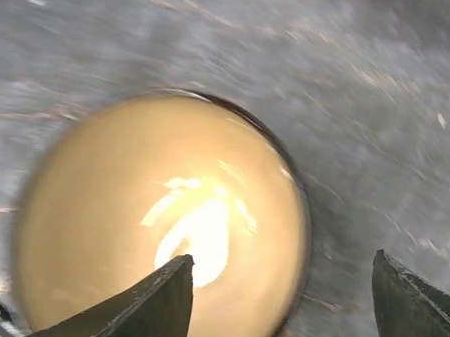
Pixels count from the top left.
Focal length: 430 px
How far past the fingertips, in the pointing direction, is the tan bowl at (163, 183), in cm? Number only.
5.0
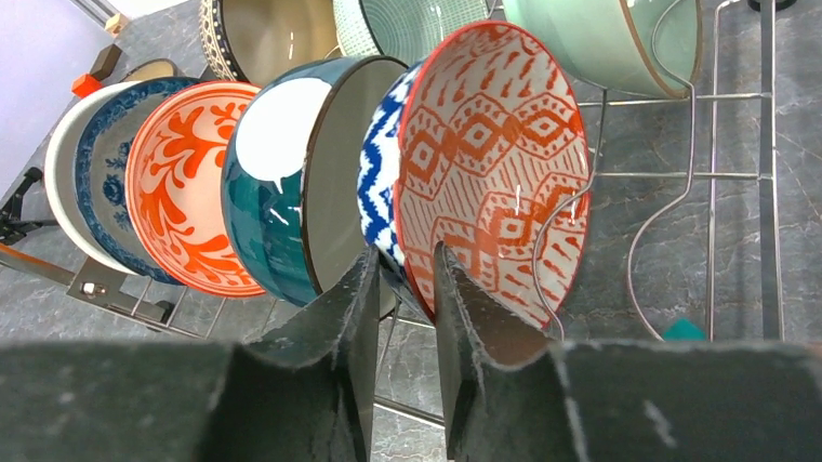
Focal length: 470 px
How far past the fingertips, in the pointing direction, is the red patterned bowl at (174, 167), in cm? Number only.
8.4
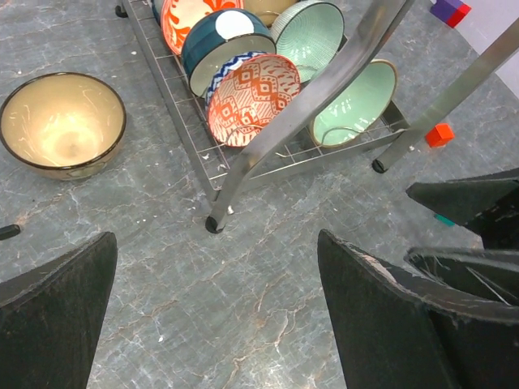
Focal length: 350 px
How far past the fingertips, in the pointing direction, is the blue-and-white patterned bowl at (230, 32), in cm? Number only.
28.2
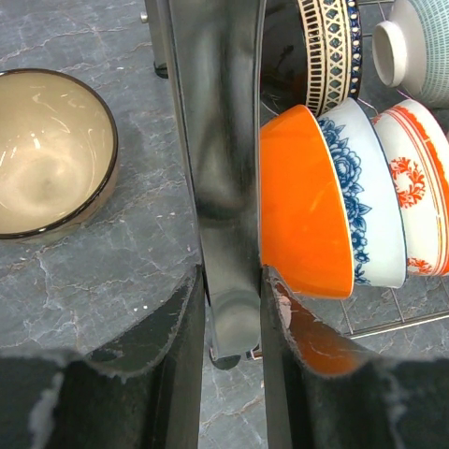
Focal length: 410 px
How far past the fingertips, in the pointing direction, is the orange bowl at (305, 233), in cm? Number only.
4.1
